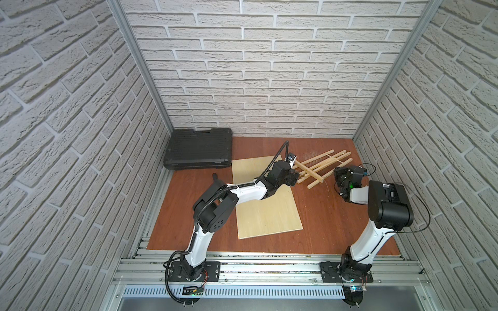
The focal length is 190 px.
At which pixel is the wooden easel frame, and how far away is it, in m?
(320, 167), 1.048 m
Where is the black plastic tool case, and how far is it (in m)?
(188, 149), 1.073 m
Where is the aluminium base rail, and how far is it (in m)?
(243, 267), 0.776 m
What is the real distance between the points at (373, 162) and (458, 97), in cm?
50.8
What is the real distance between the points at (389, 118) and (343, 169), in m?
0.36
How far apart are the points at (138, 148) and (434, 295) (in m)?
1.37
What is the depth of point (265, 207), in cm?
92.8
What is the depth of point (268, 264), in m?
0.79
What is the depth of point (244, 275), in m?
0.75
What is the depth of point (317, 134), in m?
1.25
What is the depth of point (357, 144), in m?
1.26
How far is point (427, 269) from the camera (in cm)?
74.7
